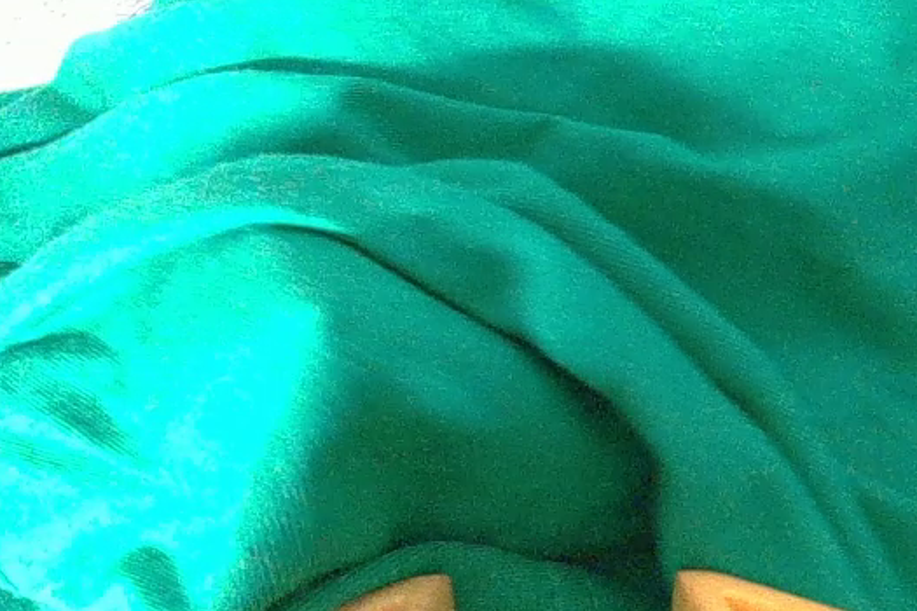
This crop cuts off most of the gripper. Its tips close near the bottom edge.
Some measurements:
### In the direction the gripper is pointing, how far off is the green cloth @ (556, 267) in millimeters? Use a full sentence.
The approach depth from the fingertips to the green cloth @ (556, 267) is about 24 mm.

### Vertical offset of the green cloth @ (556, 267) w.r.t. gripper axis, end-effector frame. (in millimeters) Use a full sentence.
In end-effector coordinates, the vertical delta from the gripper's pointing axis to the green cloth @ (556, 267) is 40 mm up.

